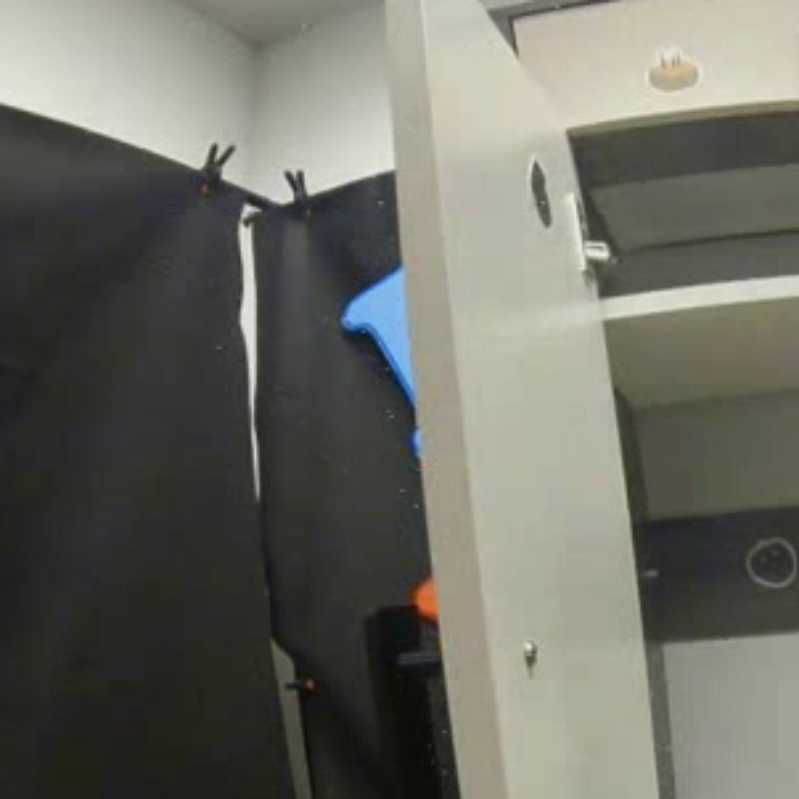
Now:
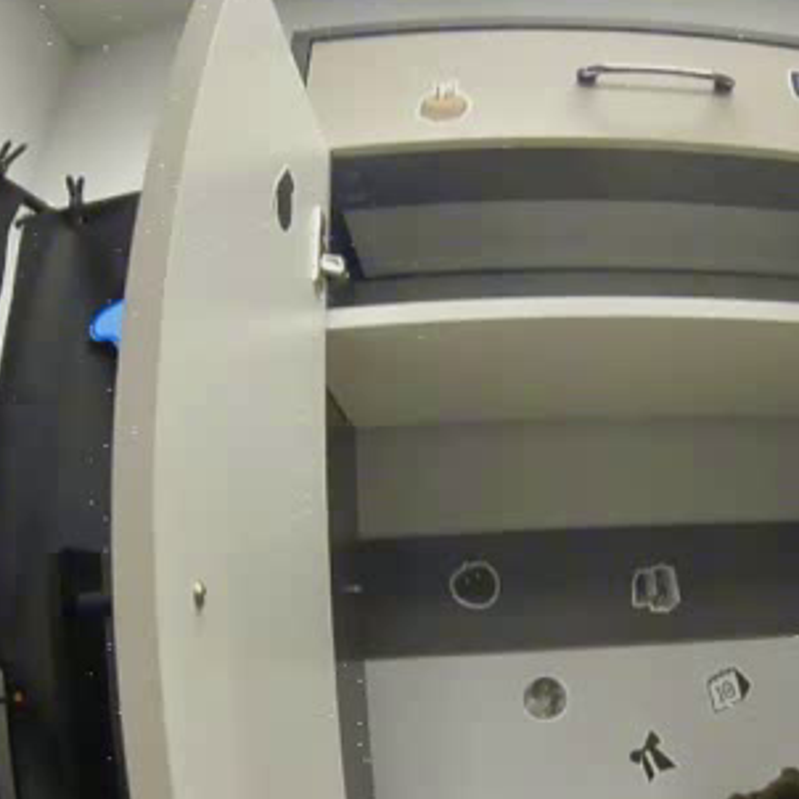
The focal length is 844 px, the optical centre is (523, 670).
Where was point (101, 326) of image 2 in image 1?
[354, 316]
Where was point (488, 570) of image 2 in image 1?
[784, 546]
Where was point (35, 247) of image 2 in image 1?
[269, 245]
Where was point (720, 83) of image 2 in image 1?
out of view
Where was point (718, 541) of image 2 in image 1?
out of view
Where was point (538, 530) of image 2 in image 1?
out of view
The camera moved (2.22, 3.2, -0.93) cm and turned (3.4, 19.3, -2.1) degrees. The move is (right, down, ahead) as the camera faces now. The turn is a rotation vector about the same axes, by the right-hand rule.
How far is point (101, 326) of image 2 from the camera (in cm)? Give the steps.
In image 1: (354, 316)
Lens distortion: too large to triangulate
Depth by eye ~ 107.5 cm
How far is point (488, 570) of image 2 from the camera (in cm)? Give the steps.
In image 1: (784, 546)
Lens distortion: too large to triangulate
Depth by eye ~ 81.4 cm
